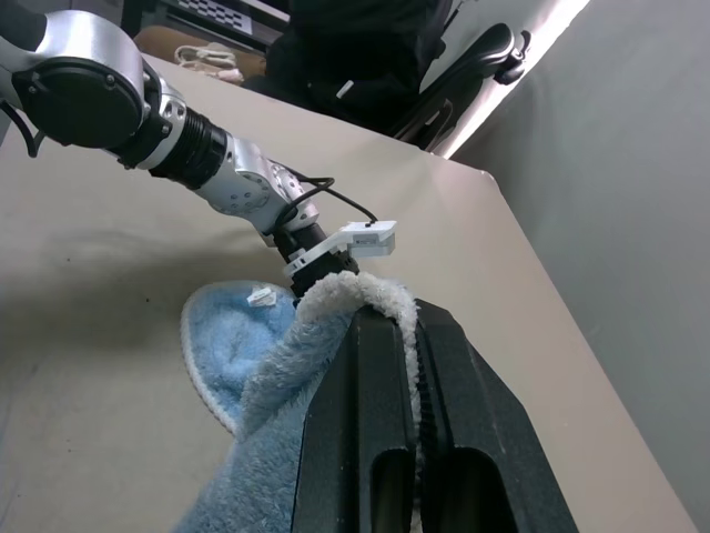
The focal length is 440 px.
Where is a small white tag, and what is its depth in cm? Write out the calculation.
Position in the image: (262, 297)
Edge pixels: (247, 297), (275, 297)
Span in pixels = 275 − 247 = 28 px
Actual span ≈ 2.6 cm
Distance from the camera = focal length × actual span ÷ span in pixels = 440 × 2.6 ÷ 28 = 40.9 cm
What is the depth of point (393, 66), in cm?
91.5
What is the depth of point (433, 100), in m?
0.874
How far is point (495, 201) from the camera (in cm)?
89.3
